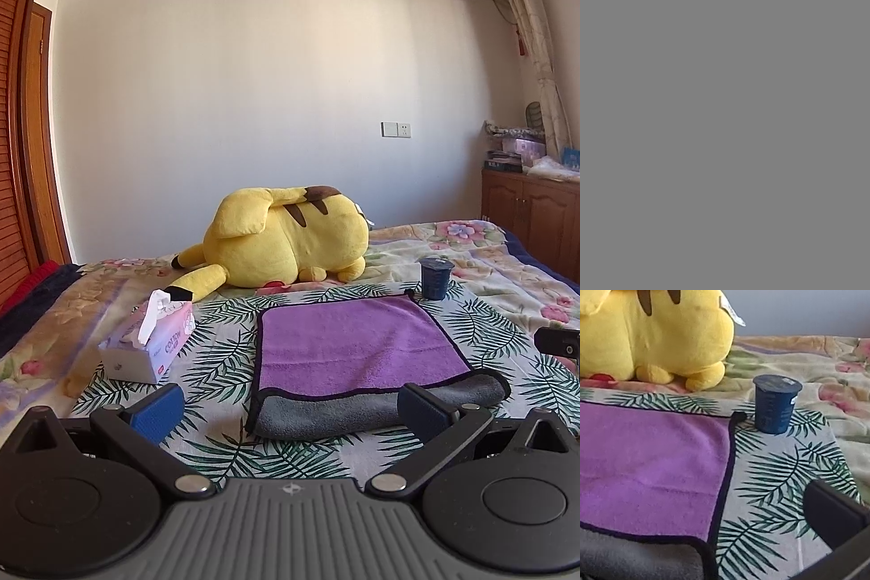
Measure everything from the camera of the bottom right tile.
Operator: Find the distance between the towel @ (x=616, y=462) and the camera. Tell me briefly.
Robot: Looking through the camera, the towel @ (x=616, y=462) is about 16.5 inches away.
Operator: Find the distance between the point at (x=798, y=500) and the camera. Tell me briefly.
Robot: Looking through the camera, the point at (x=798, y=500) is about 15.8 inches away.
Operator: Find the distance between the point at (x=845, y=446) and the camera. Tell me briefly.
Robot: Looking through the camera, the point at (x=845, y=446) is about 21.2 inches away.
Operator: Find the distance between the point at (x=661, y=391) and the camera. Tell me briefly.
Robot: Looking through the camera, the point at (x=661, y=391) is about 26.3 inches away.
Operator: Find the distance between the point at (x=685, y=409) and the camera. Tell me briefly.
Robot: Looking through the camera, the point at (x=685, y=409) is about 22.7 inches away.
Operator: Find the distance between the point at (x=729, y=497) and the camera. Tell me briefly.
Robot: Looking through the camera, the point at (x=729, y=497) is about 15.6 inches away.
